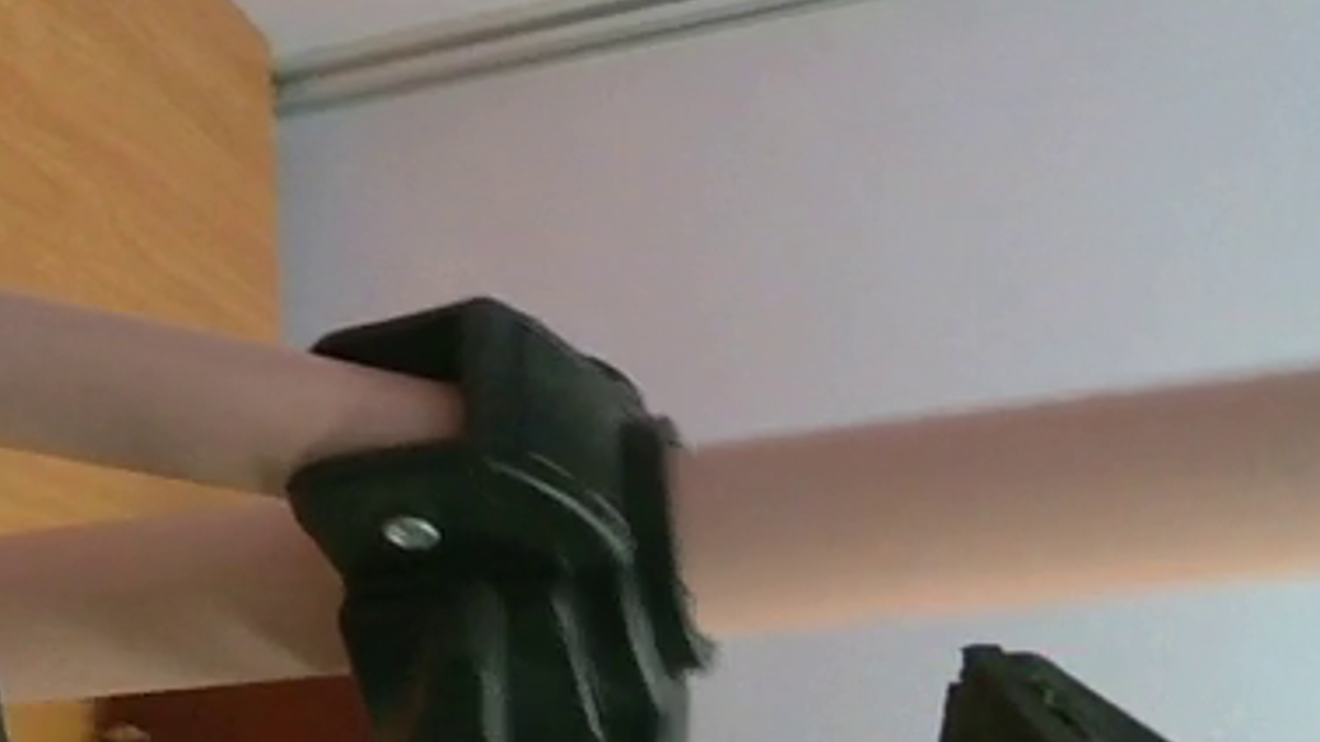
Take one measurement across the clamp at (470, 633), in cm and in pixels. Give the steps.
Actual span ≈ 3.0 cm
Endpoints: (352, 655), (683, 596)
Span in the image = √((683 - 352)² + (655 - 596)²) = 336 px
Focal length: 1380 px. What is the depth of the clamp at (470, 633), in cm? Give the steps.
Depth = focal length · actual span / span in the image = 1380 · 3.0 / 336 = 12.3 cm
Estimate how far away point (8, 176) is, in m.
0.538
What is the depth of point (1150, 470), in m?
0.117
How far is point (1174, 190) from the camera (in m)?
0.705
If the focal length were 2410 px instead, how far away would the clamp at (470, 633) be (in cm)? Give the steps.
Depth = focal length · actual span / span in the image = 2410 · 3.0 / 336 = 21.5 cm
